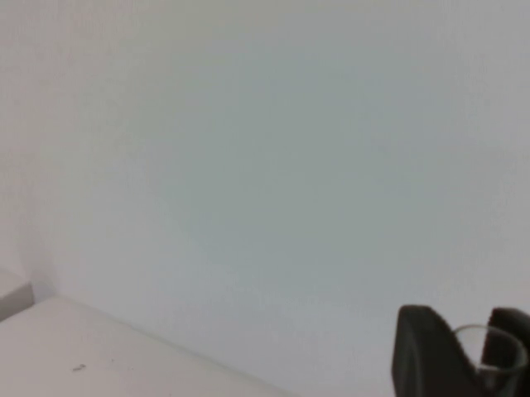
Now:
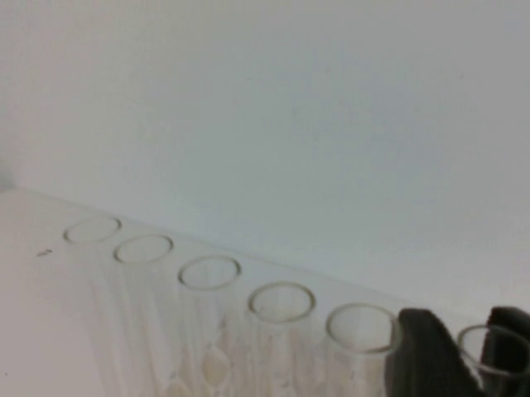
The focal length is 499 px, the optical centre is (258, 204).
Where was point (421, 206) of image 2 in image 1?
hidden
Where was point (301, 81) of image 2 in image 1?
[304, 248]
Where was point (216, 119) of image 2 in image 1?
[236, 266]
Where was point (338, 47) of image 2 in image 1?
[333, 228]
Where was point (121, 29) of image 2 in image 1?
[161, 189]
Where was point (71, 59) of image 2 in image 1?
[120, 205]
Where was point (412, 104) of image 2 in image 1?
[395, 280]
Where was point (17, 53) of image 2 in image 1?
[76, 194]
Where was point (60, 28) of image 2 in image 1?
[112, 181]
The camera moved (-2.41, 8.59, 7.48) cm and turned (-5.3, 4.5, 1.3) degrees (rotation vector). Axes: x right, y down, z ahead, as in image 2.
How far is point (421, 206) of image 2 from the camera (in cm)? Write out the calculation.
Match in image 1: hidden, so can't triangulate
Depth ≈ 35.2 cm
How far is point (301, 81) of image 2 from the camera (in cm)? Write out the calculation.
Match in image 1: (304, 248)
Lens distortion: small
Without the rotation = (304, 248) rotated by (5.3, -4.5, -1.3) degrees = (265, 201)
Shift in y = 201 − 81 = 120 px
Pixels from centre = 201 − 204 = -3 px
Depth = (focal length × move down − pixels from centre × move ahead) / shift = (499 × 8.59 − (-3) × 7.48) / 120 = (4286.41 − (-22.44)) / 120 = 4308.85 / 120 = 35.9 cm
